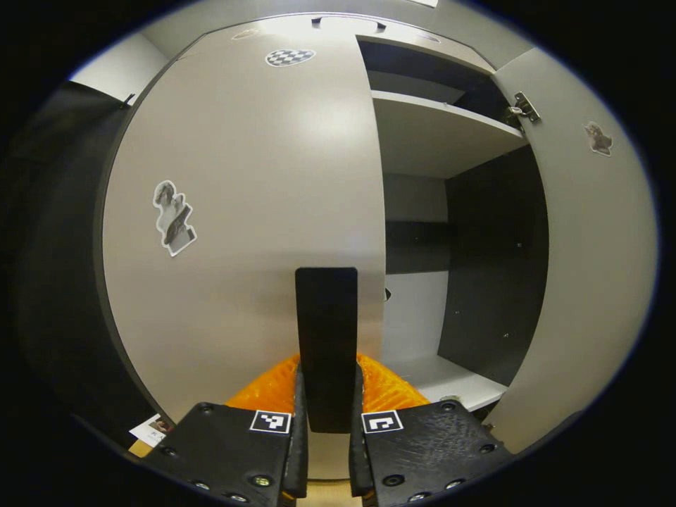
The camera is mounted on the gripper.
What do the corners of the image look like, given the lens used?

Dark, with fisheye vignetting.

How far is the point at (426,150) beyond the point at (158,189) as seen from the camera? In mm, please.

approximately 172 mm

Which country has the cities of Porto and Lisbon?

Portugal

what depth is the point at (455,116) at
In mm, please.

approximately 186 mm

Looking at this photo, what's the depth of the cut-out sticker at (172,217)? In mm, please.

approximately 128 mm

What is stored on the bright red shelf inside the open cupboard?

The shelf isn't red; it's pale grey or white.

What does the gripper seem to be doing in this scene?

It seems to be opening or closing a cabinet door.

